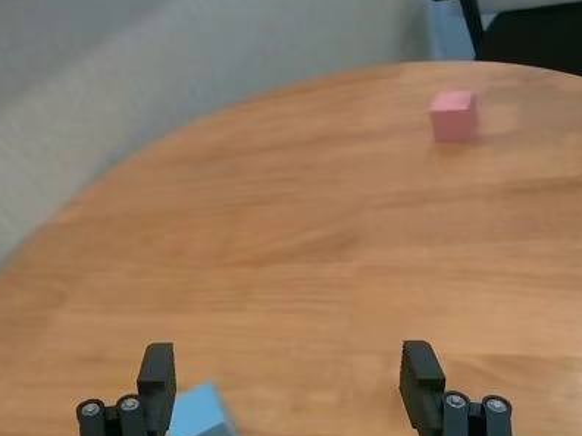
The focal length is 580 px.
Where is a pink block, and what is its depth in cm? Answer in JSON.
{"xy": [453, 107], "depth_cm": 45.7}
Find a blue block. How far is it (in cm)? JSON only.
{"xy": [202, 435], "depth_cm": 29.3}
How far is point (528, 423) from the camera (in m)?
0.271
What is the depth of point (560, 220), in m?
0.366
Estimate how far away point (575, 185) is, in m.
0.386
